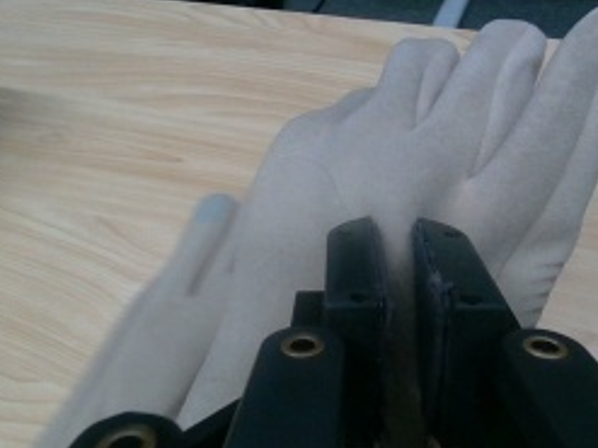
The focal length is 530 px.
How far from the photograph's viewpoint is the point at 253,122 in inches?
14.20

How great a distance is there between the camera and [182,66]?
1.365 ft

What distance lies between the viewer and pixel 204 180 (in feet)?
1.081

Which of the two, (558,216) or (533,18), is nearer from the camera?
(558,216)

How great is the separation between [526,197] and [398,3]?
1.645 meters

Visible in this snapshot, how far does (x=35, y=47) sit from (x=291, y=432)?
1.611ft

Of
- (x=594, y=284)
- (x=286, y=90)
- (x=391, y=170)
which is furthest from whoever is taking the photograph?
(x=286, y=90)

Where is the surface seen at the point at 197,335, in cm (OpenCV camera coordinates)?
(-4.6, 5.1, 24.1)

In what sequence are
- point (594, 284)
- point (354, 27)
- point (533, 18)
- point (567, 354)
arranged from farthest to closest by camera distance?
point (533, 18) > point (354, 27) > point (594, 284) > point (567, 354)

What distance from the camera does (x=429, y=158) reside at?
10.2 centimetres

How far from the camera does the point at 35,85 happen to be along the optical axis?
0.420 metres

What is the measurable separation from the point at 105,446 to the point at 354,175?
65mm

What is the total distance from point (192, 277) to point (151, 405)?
0.066 metres

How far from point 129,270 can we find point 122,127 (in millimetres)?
128

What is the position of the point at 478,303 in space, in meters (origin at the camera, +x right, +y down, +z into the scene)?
(0.026, 0.012, 0.074)

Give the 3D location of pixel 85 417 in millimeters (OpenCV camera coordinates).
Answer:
(-93, 85, 235)

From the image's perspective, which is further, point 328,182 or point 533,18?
point 533,18

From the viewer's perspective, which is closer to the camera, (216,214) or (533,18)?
(216,214)

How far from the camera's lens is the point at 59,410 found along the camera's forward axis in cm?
24.3

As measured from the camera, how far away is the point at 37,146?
37.1 cm

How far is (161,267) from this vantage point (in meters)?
0.288

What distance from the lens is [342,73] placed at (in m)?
0.384

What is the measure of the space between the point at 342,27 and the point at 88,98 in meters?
0.202
